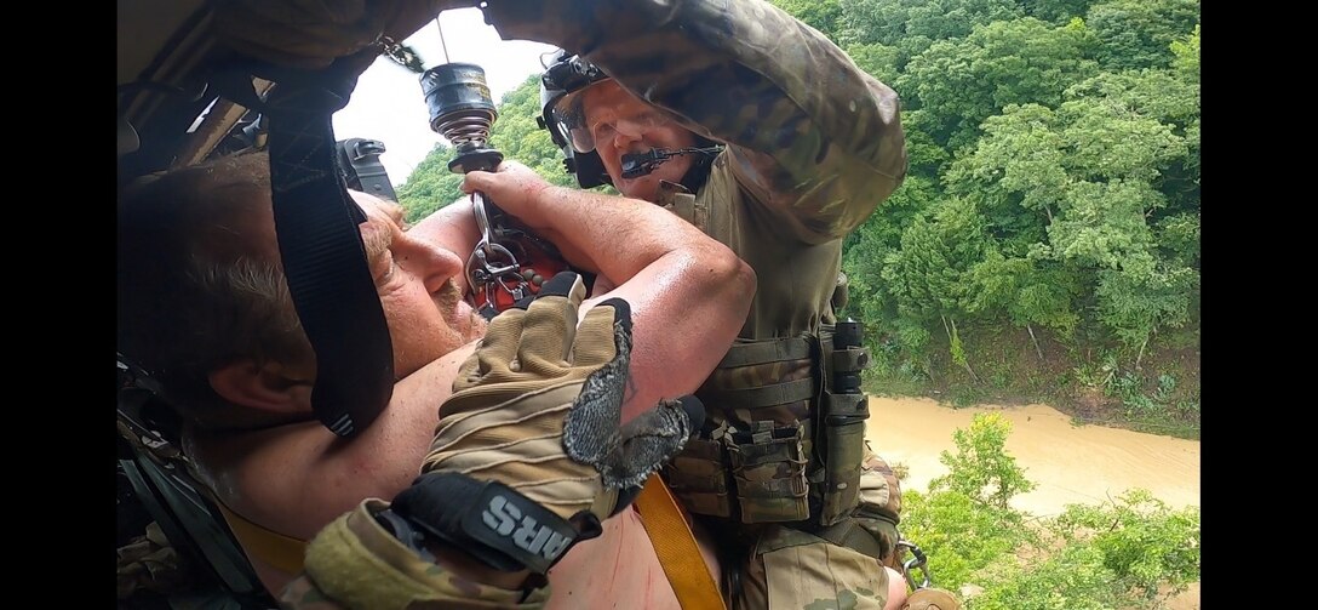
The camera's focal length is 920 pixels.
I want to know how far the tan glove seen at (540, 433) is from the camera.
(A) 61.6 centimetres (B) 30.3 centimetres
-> A
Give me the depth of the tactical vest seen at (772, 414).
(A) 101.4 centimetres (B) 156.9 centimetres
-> A
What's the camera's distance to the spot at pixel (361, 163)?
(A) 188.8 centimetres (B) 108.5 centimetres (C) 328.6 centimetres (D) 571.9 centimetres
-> B
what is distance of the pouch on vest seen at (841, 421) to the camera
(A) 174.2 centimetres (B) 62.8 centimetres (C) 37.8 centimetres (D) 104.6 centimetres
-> D
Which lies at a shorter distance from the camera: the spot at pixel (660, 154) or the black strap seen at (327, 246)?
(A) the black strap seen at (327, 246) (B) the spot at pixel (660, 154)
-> A
